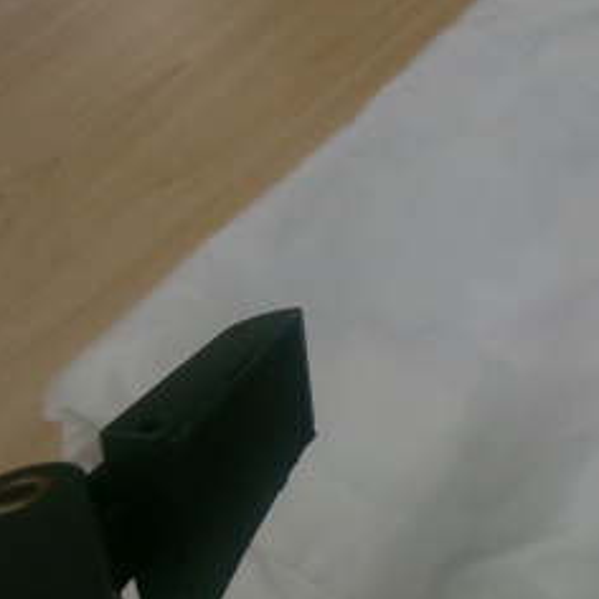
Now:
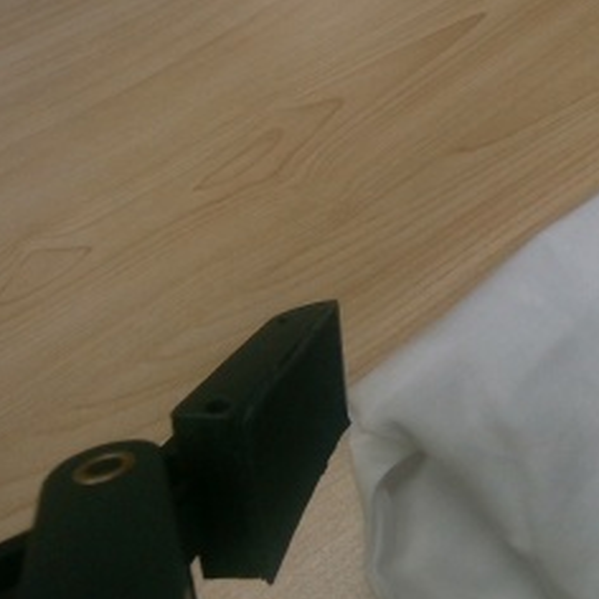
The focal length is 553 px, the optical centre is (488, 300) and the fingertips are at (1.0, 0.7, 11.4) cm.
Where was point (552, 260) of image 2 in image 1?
[211, 261]
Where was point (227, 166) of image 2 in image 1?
out of view
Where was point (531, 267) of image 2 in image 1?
[195, 270]
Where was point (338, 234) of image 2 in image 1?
[57, 274]
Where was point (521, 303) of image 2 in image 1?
[187, 299]
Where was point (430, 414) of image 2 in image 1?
[105, 404]
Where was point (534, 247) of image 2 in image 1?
[199, 254]
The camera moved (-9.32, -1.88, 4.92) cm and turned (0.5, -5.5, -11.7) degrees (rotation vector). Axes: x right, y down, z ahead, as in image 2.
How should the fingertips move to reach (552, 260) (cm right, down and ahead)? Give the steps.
Same point in image 1: (211, 261)
Lens distortion: small
Without the rotation = (211, 261) rotated by (-0.5, 5.5, 11.7) degrees = (287, 220)
Parallax in x = 287 - 552 = -265 px
Pixels from centre = 287 - 488 = -201 px
Depth = (focal length * move right - pixels from centre * move ahead) / parallax = (553 * (-9.32) - (-201) * 4.92) / (-265) = (-5153.96 - (-988.92)) / (-265) = -4165.04 / (-265) = 15.7 cm
Right of the camera = (x - centre x) * depth / focal length = (552 - 488) * 15.7 / 553 = 1.8 cm
Down from the camera = (y - centre y) * depth / focal length = (260 - 300) * 15.7 / 553 = -1.1 cm
From the fingertips = (right, down, depth) - fingertips = (1.8, -1.1, 15.7) - (1.0, 0.7, 11.4) = (0.8, -1.8, 4.3) cm
Between the fingers? no
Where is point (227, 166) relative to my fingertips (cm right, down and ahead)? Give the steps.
Same point in image 1: out of view, so can't triangulate
Depth by eye: about 19.4 cm
Right of the camera = (x - centre x) * depth / focal length = (227 - 488) * 19.4 / 553 = -9.2 cm
Down from the camera = (y - centre y) * depth / focal length = (166 - 300) * 19.4 / 553 = -4.7 cm
From the fingertips = (right, down, depth) - fingertips = (-9.2, -4.7, 19.4) - (1.0, 0.7, 11.4) = (-10.2, -5.4, 8.0) cm
Between the fingers? no
